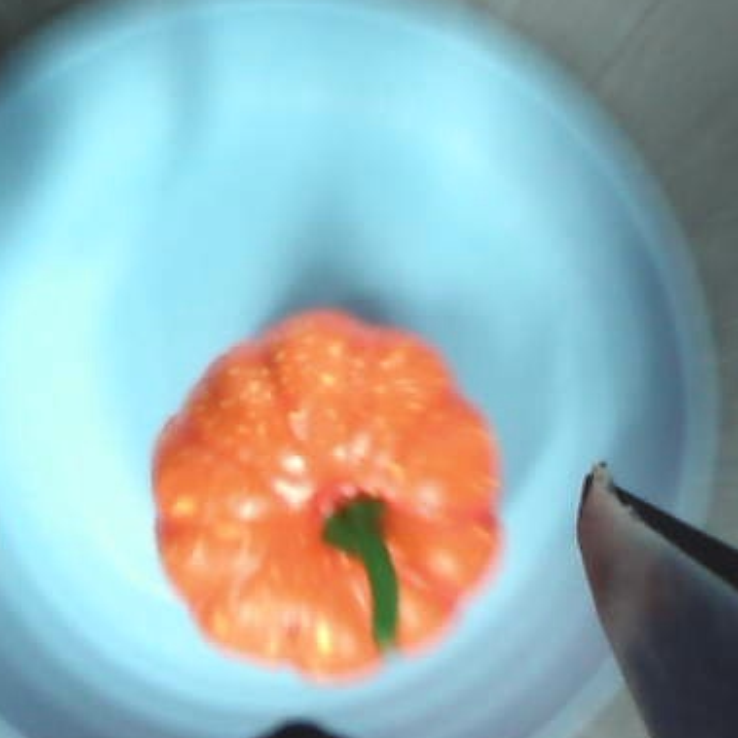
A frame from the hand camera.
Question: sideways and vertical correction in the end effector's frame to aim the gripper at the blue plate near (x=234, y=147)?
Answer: left by 1.3 cm, up by 3.3 cm

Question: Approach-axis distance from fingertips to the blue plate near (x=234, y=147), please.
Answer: 12.1 cm

